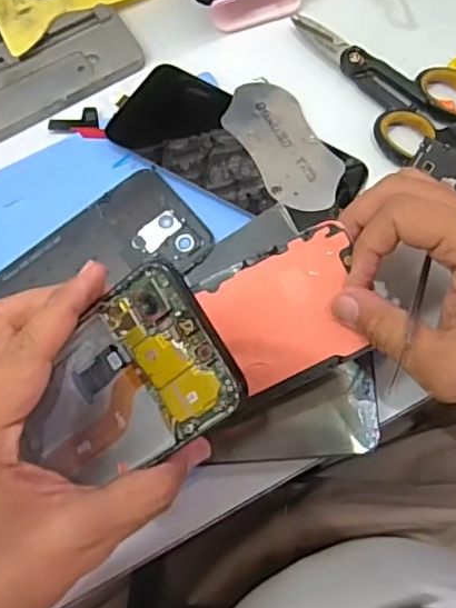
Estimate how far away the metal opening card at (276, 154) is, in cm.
41.0
